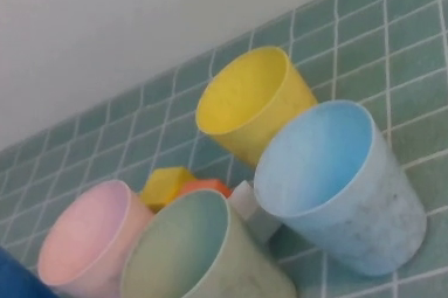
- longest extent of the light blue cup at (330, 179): 0.105 metres.
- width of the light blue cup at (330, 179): 0.068 metres.
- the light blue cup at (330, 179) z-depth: 0.442 metres.
